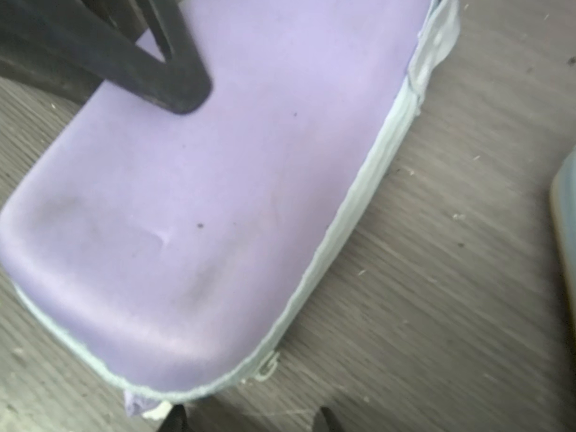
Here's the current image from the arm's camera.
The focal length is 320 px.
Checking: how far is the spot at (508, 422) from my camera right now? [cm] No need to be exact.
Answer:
10
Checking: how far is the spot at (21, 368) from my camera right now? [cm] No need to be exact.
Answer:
9
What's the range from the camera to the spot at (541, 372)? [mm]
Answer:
108
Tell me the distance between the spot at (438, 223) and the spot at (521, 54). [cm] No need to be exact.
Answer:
11
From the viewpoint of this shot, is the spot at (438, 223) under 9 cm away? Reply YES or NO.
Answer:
NO
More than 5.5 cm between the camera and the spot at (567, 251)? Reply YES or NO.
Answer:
YES
